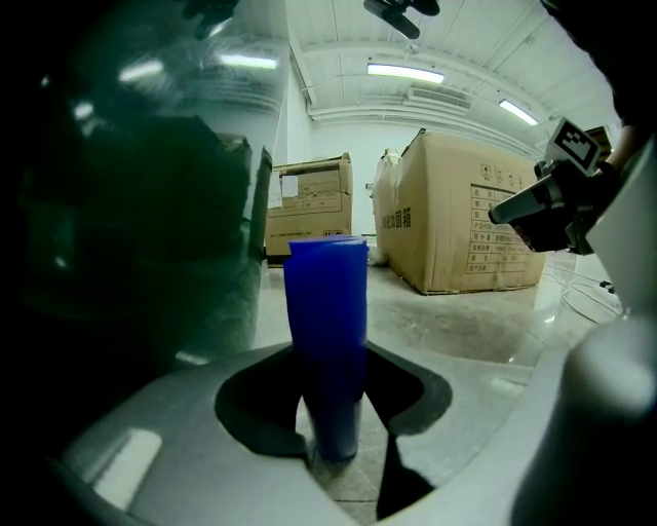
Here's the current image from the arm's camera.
[INFO] est. distance the smaller box @ (307, 204) to pixel (304, 226): 4.0 inches.
[INFO] range pixel (277, 221) to pixel (360, 149): 108.9 inches.
[INFO] 3D distance between pixel (321, 133) and pixel (380, 168): 106.6 inches.
